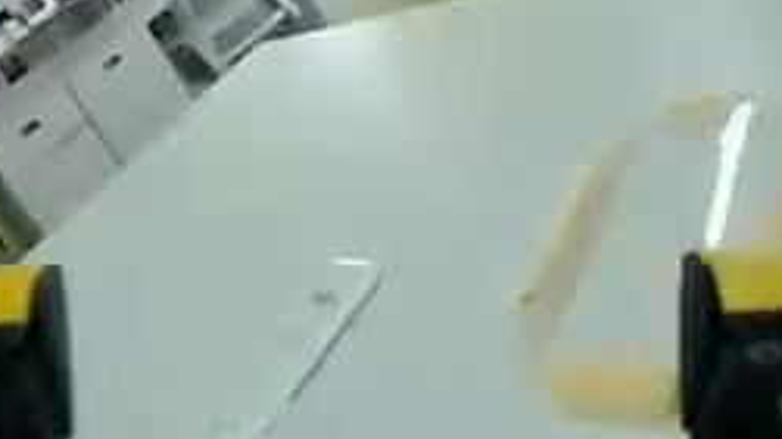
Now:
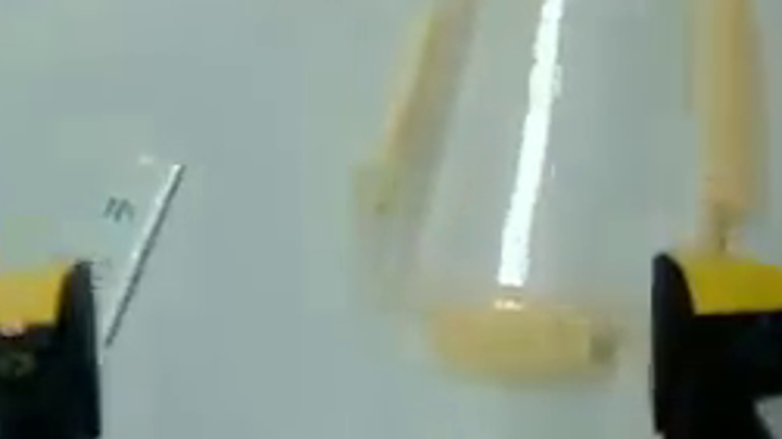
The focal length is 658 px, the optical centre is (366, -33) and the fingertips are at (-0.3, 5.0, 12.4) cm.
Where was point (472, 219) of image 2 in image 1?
[602, 307]
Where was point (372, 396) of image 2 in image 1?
[508, 428]
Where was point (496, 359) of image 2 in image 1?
[608, 403]
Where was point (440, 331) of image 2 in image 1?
[566, 386]
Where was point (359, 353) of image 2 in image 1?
[504, 399]
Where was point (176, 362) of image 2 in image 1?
[351, 407]
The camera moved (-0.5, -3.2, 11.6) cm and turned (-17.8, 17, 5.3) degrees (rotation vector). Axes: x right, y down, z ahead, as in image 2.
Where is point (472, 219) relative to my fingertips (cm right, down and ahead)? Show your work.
Same point in image 1: (602, 307)
Lens distortion: too large to triangulate
Estimated depth ≈ 25.4 cm
Right of the camera ≈ 4.3 cm
Down from the camera ≈ 10.3 cm
From the fingertips = (right, down, depth) - fingertips = (4.3, 10.3, 25.4) - (-0.3, 5.0, 12.4) = (4.6, 5.3, 13.0) cm
Between the fingers? no
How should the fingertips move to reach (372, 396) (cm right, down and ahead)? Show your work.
Same point in image 1: (508, 428)
Lens distortion: too large to triangulate
Estimated depth ≈ 21.4 cm
Right of the camera ≈ 0.2 cm
Down from the camera ≈ 16.5 cm
From the fingertips = (right, down, depth) - fingertips = (0.2, 16.5, 21.4) - (-0.3, 5.0, 12.4) = (0.5, 11.5, 9.0) cm
Between the fingers? no
